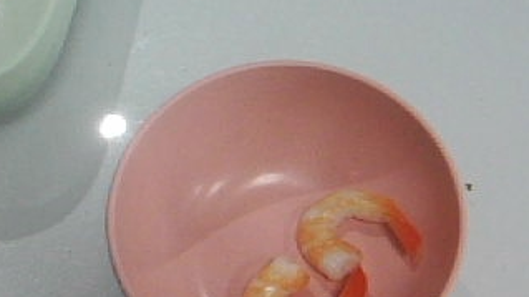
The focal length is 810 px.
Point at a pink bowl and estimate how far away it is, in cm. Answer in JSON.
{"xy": [221, 170], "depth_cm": 35.3}
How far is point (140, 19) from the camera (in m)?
0.43
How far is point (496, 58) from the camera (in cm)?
40.9
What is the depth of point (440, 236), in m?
0.32
